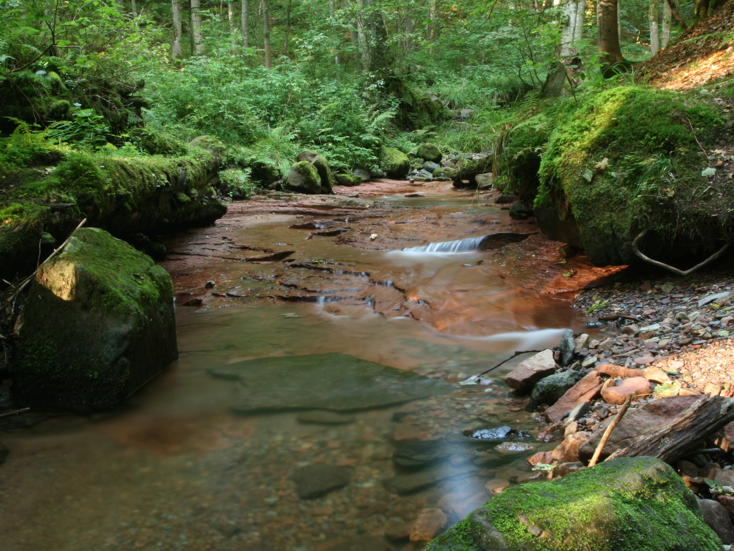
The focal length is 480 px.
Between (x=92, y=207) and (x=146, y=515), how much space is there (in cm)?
370

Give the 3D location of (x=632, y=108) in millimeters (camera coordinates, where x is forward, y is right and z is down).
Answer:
(5208, 2816, -1767)

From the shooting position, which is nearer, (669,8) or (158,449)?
(158,449)

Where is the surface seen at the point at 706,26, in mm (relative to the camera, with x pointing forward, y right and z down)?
(6477, 4462, -3270)

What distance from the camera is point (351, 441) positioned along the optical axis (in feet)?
10.3

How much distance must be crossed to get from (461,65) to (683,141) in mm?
26379

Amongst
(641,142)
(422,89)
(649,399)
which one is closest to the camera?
(649,399)

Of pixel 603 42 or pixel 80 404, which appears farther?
pixel 603 42

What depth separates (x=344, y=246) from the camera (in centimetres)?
834

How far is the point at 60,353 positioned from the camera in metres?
3.55

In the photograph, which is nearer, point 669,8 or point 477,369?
point 477,369

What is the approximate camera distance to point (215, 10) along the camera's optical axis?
32.1m

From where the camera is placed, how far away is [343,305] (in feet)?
19.8

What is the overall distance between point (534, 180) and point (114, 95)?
23.3ft

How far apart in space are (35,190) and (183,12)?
31.0 metres

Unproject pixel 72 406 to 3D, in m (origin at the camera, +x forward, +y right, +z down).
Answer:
(3.50, -2.16, 0.96)

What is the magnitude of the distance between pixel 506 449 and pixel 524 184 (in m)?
5.43

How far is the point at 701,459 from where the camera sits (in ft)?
7.26

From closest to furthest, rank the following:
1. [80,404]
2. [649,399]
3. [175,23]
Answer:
[649,399] → [80,404] → [175,23]

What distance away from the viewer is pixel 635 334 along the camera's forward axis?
4.11m

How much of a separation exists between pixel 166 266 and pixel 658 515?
23.4ft

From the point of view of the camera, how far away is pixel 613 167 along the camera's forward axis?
5.10 meters

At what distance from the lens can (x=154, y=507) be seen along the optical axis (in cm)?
251
